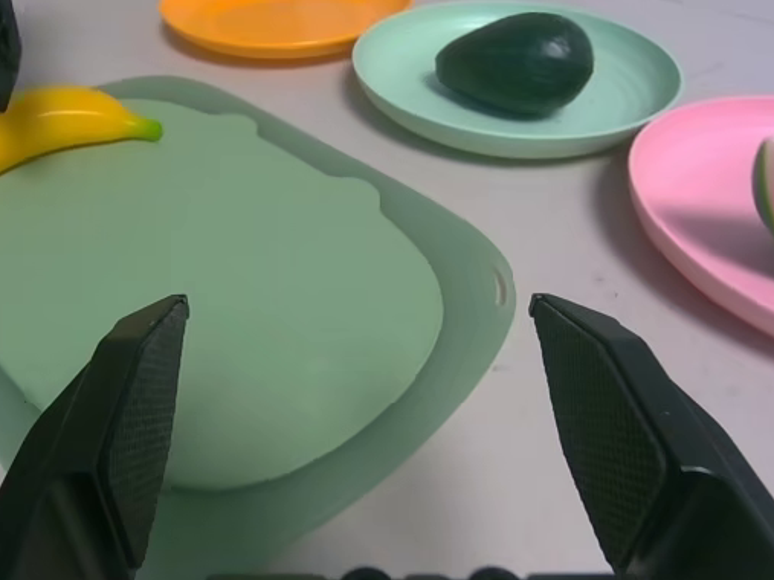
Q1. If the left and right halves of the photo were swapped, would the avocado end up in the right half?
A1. no

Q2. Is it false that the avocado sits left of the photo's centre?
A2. yes

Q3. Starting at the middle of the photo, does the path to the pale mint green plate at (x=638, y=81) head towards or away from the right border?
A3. towards

